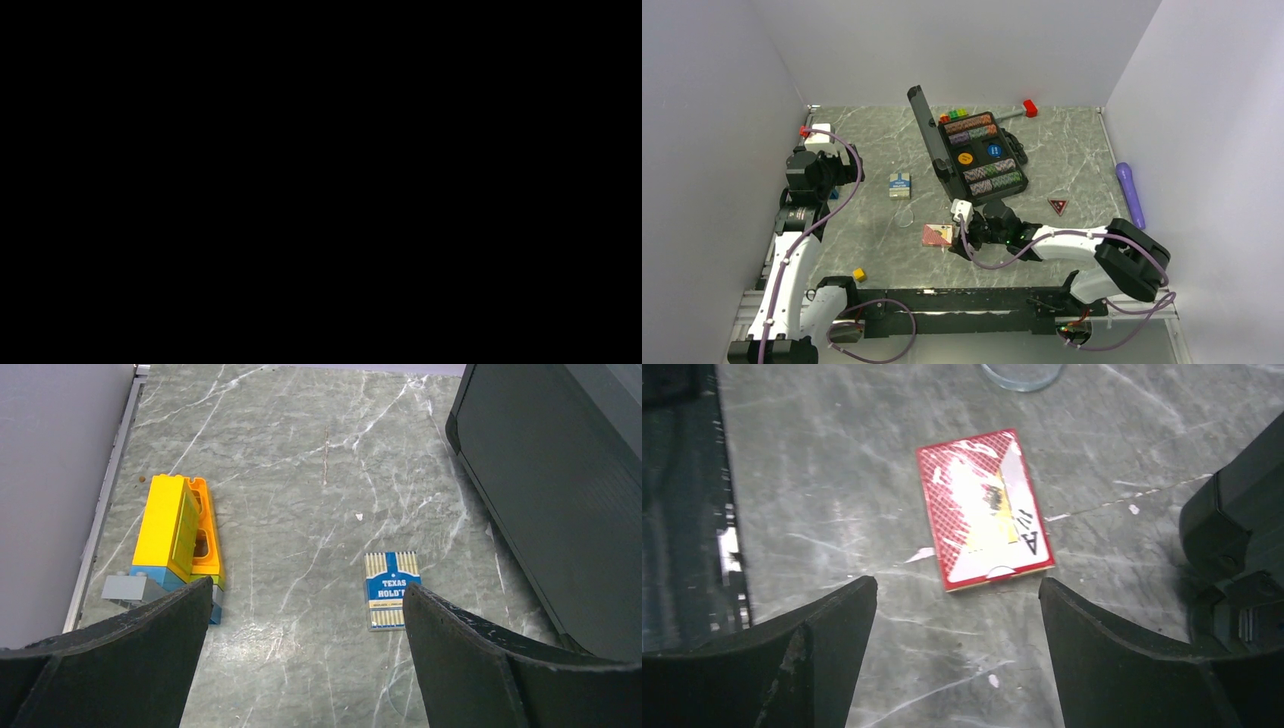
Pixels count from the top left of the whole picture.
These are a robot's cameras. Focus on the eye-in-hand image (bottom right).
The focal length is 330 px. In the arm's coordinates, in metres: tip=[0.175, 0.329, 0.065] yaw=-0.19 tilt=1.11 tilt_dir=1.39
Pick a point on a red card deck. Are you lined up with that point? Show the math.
Red card deck: pixel (985, 510)
Where the gripper would land if lowered straight down: (961, 596)
Offset right in the picture ≈ 0.014 m
Offset up in the picture ≈ 0.049 m
Picture right, in the arm's axes = (cos(yaw), sin(yaw)) = (cos(-0.19), sin(-0.19)) = (0.982, -0.189)
Picture up, in the arm's axes = (-sin(yaw), cos(yaw)) = (0.189, 0.982)
Move = offset right × picture right + offset up × picture up = 0.014 × (0.982, -0.189) + 0.049 × (0.189, 0.982) = (0.023, 0.045) m
Target = tip + move = (0.175, 0.329) + (0.023, 0.045) = (0.198, 0.374) m
Distance to move = √(0.023² + 0.045²) = 0.051 m
Lined up (within 0.02 m)? 0.051 ≥ 0.02, so no
